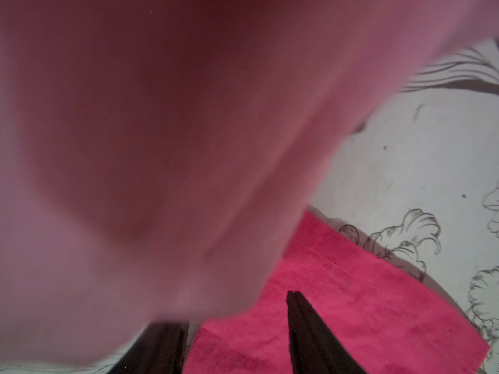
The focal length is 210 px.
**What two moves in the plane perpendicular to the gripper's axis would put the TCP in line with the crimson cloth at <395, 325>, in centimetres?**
Move 9.9 centimetres to the right and 4.8 centimetres down.

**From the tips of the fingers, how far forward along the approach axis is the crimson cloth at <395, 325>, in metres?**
Approx. 0.019 metres.

